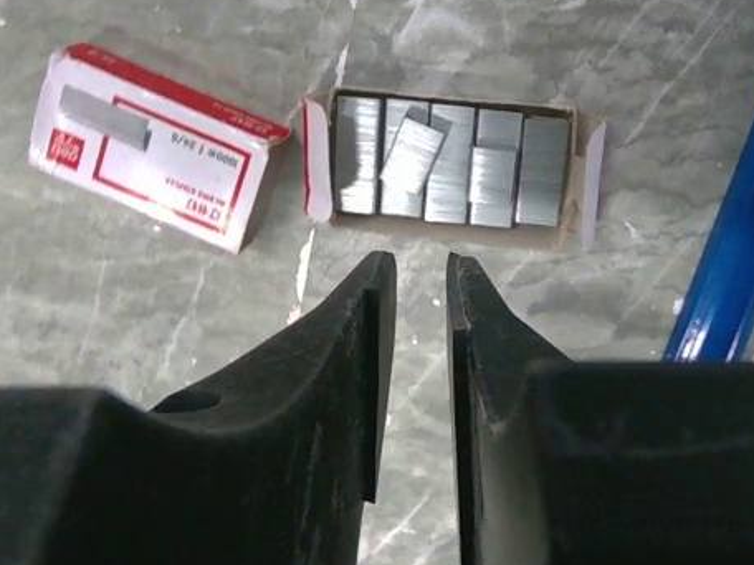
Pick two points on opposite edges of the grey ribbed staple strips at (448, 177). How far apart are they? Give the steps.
Actual size ≈ 3.4 cm
Edges: (444, 221), (455, 108)
Size in pixels = √((455 - 444)² + (221 - 108)²) = 114 px
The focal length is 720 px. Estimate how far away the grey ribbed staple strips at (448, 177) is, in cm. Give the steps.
Distance = focal length × actual size / size in pixels = 720 × 3.4 / 114 = 21.5 cm
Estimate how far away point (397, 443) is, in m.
0.242
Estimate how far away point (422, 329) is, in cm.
23.0
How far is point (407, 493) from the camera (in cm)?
24.8
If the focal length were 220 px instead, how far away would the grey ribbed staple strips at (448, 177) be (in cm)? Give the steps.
Distance = focal length × actual size / size in pixels = 220 × 3.4 / 114 = 6.6 cm
